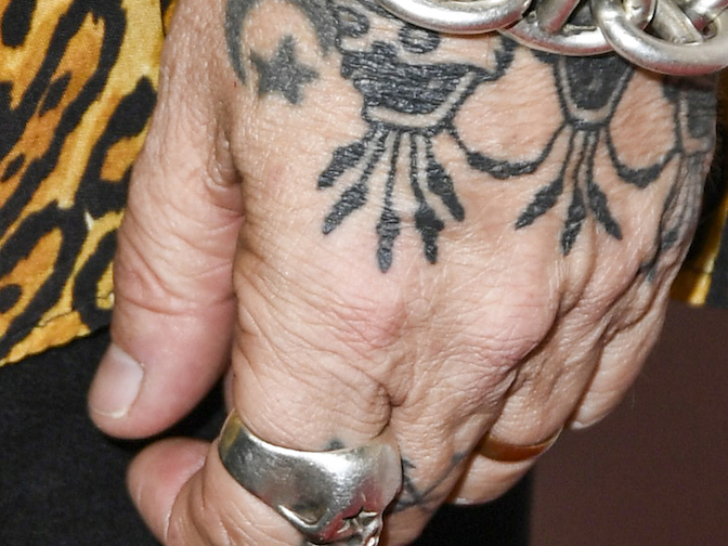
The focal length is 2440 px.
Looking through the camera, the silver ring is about 39.1 cm away.
